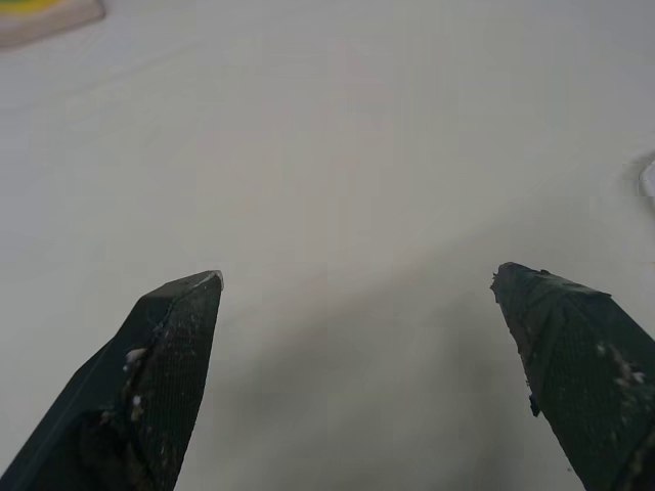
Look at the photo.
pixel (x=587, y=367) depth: 0.067 m
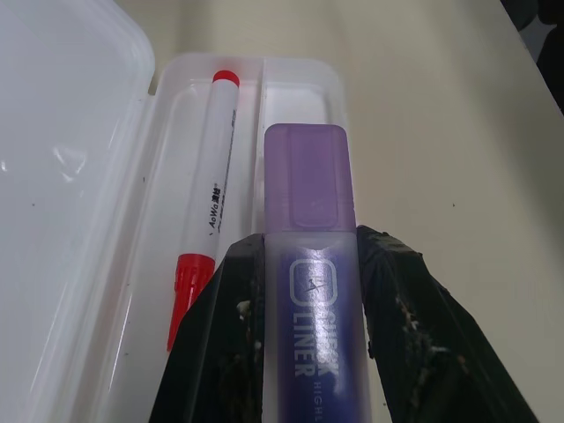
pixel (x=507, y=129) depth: 0.174 m
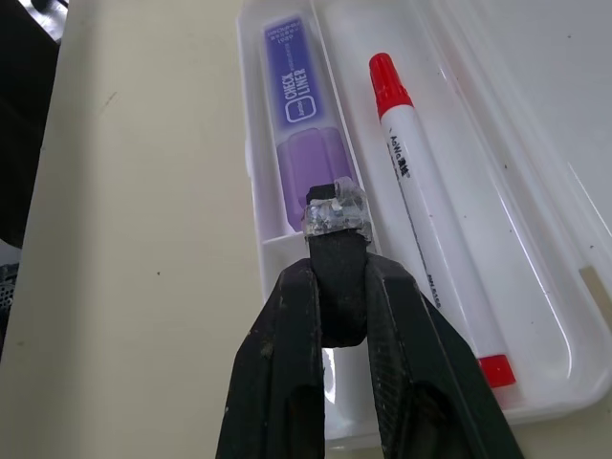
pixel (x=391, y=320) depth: 0.070 m
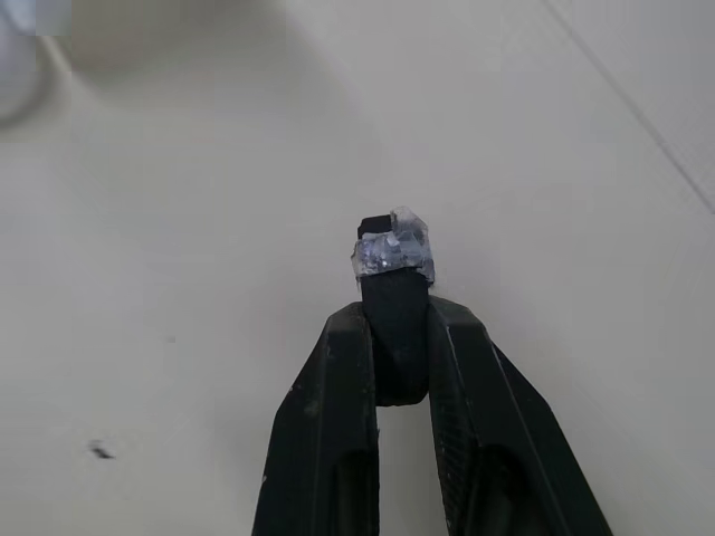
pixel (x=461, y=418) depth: 0.065 m
